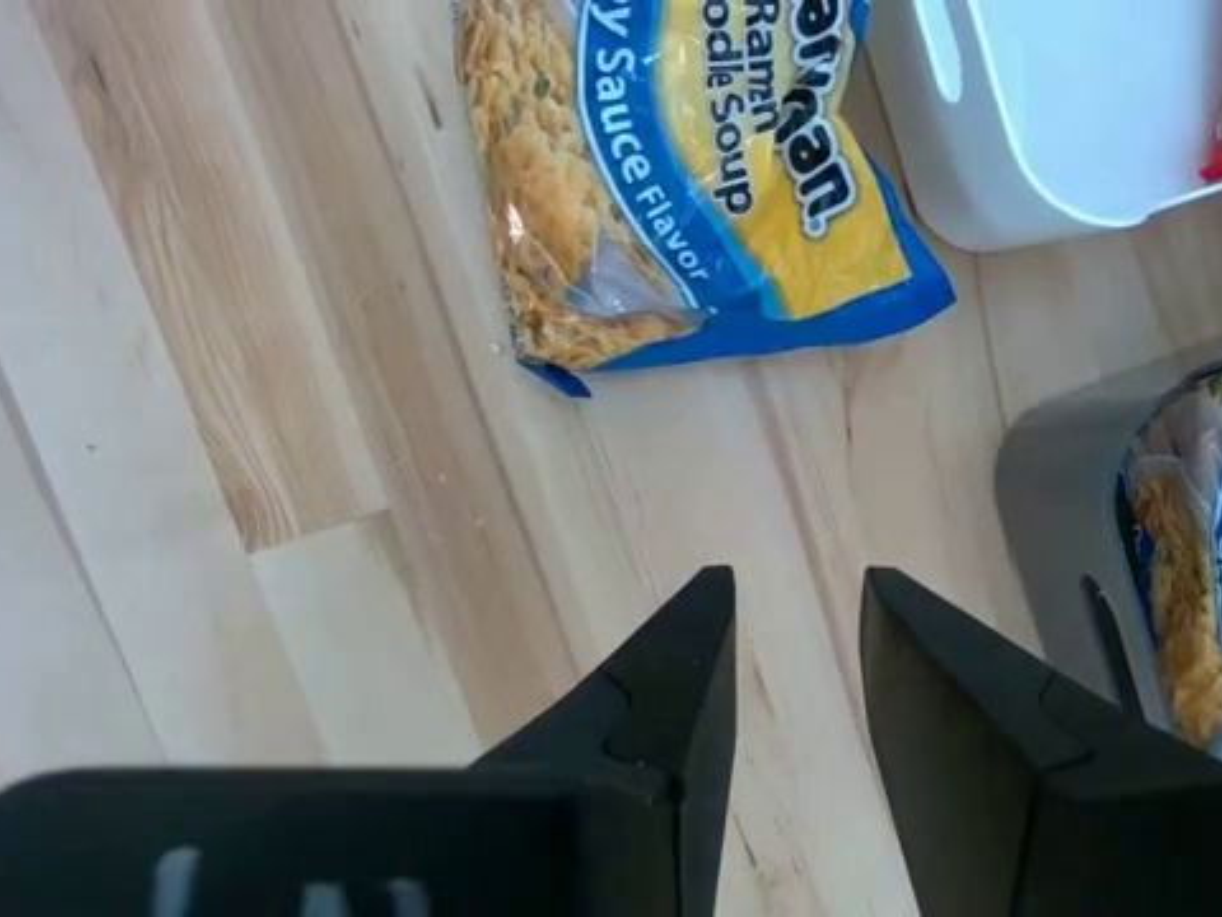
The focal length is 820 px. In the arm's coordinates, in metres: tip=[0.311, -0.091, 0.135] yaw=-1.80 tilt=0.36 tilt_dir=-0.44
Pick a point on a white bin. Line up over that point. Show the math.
White bin: pixel (1095, 128)
Spot straight below the gripper: (721, 521)
Error right in the picture ≈ 0.114 m
Error up in the picture ≈ 0.121 m
Picture right, in the arm's axes = (cos(yaw), sin(yaw)) = (cos(-1.80), sin(-1.80)) = (-0.227, -0.974)
Picture up, in the arm's axes = (-sin(yaw), cos(yaw)) = (0.974, -0.227)
Move = error right * picture right + error up * picture up = 0.114 * (-0.227, -0.974) + 0.121 * (0.974, -0.227) = (0.092, -0.139) m
Target = tip + move = (0.311, -0.091) + (0.092, -0.139) = (0.403, -0.230) m
Distance to move = sqrt(0.092^2 + (-0.139)^2) = 0.167 m
Lined up before the move (within 0.02 m)? 0.167 >= 0.02, so no
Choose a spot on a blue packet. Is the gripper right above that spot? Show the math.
Blue packet: pixel (660, 154)
Spot straight below the gripper: (721, 521)
Error right in the picture ≈ -0.019 m
Error up in the picture ≈ 0.091 m
Picture right, in the arm's axes = (cos(yaw), sin(yaw)) = (cos(-1.80), sin(-1.80)) = (-0.227, -0.974)
Picture up, in the arm's axes = (-sin(yaw), cos(yaw)) = (0.974, -0.227)
Move = error right * picture right + error up * picture up = -0.019 * (-0.227, -0.974) + 0.091 * (0.974, -0.227) = (0.093, -0.002) m
Target = tip + move = (0.311, -0.091) + (0.093, -0.002) = (0.404, -0.093) m
Distance to move = sqrt(0.093^2 + (-0.002)^2) = 0.093 m
Lined up (within 0.02 m)? 0.093 >= 0.02, so no
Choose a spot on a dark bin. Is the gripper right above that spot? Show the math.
Dark bin: pixel (1070, 510)
Spot straight below the gripper: (721, 521)
Error right in the picture ≈ 0.084 m
Error up in the picture ≈ 0.007 m
Picture right, in the arm's axes = (cos(yaw), sin(yaw)) = (cos(-1.80), sin(-1.80)) = (-0.227, -0.974)
Picture up, in the arm's axes = (-sin(yaw), cos(yaw)) = (0.974, -0.227)
Move = error right * picture right + error up * picture up = 0.084 * (-0.227, -0.974) + 0.007 * (0.974, -0.227) = (-0.012, -0.083) m
Target = tip + move = (0.311, -0.091) + (-0.012, -0.083) = (0.299, -0.174) m
Distance to move = sqrt((-0.012)^2 + (-0.083)^2) = 0.084 m
Lined up (within 0.02 m)? 0.084 >= 0.02, so no
